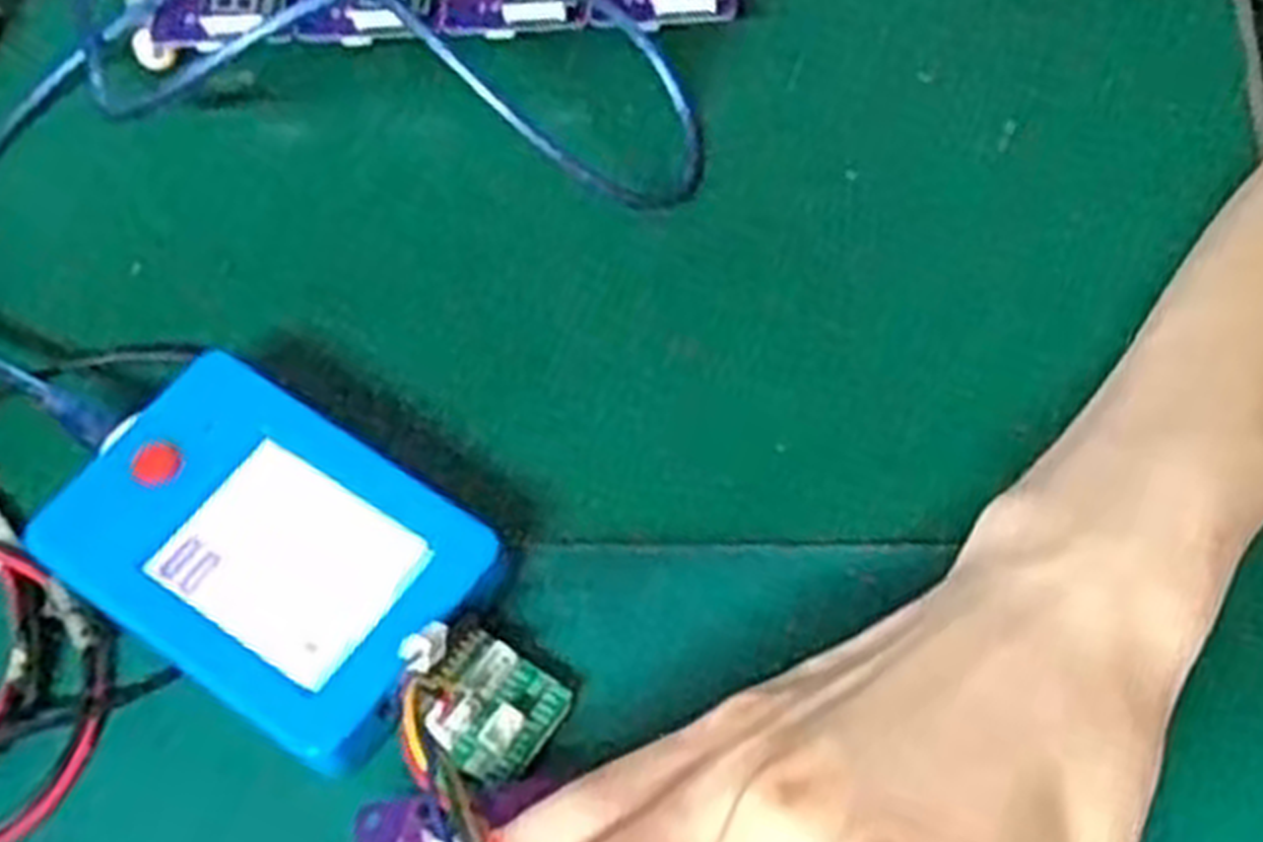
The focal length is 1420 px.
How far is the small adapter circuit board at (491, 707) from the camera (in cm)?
34.1
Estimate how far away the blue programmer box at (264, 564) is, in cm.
36.0
